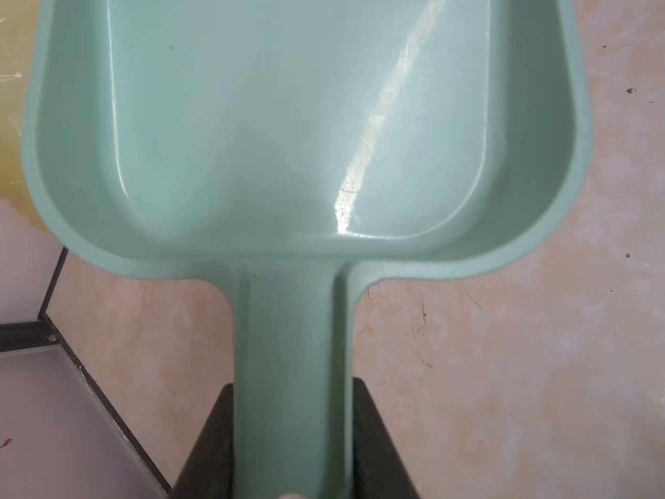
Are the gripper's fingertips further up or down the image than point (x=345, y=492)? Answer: up
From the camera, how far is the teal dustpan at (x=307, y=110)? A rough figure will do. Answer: 11 centimetres
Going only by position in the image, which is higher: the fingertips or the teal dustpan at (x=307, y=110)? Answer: the teal dustpan at (x=307, y=110)
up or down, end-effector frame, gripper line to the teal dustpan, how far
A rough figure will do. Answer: up by 6 centimetres
